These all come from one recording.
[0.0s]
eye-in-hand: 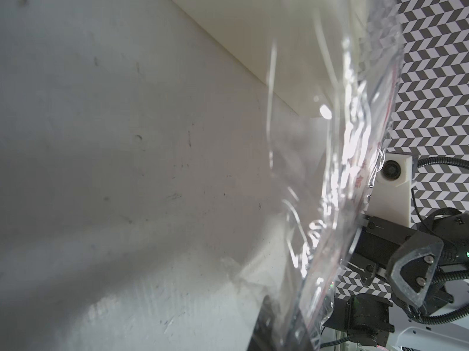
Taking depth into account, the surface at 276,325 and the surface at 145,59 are 12.4 centimetres apart.
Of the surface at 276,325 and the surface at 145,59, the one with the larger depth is the surface at 145,59.
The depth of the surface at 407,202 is 17.0 centimetres.
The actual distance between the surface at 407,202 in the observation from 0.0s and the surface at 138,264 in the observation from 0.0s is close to 22.4 centimetres.
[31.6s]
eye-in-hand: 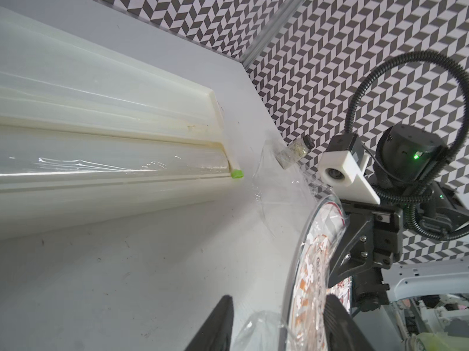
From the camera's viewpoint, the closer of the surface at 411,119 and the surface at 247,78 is the surface at 411,119.
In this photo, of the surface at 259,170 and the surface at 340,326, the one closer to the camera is the surface at 340,326.
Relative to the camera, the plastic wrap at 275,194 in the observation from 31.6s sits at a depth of 53.1 centimetres.
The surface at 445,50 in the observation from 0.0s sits 47.4 centimetres from the camera.
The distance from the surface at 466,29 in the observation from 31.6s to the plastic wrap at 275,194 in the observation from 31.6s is 60.1 centimetres.
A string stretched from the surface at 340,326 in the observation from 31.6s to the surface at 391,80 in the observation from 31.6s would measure 69.0 centimetres.
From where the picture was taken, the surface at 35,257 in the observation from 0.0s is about 7.6 centimetres away.
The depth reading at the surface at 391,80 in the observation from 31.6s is 52.1 centimetres.
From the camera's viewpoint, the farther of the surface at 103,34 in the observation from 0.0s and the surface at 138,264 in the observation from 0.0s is the surface at 138,264 in the observation from 0.0s.
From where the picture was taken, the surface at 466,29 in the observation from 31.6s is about 41.8 centimetres away.
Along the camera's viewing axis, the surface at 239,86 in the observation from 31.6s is 70.0 centimetres out.
